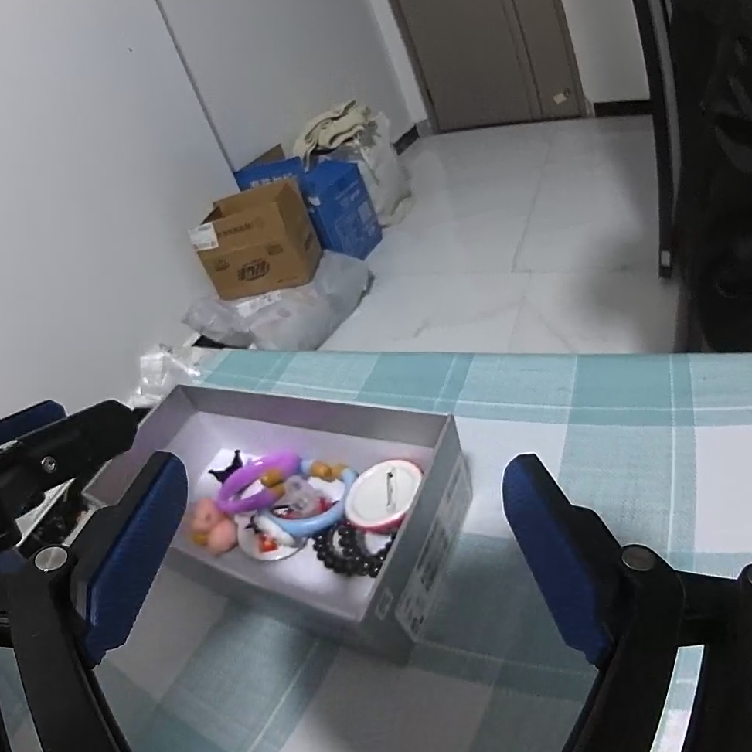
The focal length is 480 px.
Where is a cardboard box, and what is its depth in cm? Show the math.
Location: (262, 250)
Opposite edges: (201, 263), (312, 224)
Span in pixels = √((312 − 201)² + (263 − 224)²) = 118 px
Real span ≈ 29.4 cm
Distance from the camera = focal length × real span ÷ span in pixels = 480 × 29.4 ÷ 118 = 119.6 cm
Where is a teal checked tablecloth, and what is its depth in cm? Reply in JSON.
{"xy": [627, 435], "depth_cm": 21.4}
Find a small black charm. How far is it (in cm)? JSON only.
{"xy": [227, 462], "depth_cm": 30.1}
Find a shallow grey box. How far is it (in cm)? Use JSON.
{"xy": [415, 582], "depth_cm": 16.4}
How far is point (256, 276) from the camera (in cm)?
114.9
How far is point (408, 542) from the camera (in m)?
0.16
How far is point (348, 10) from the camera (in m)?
1.84
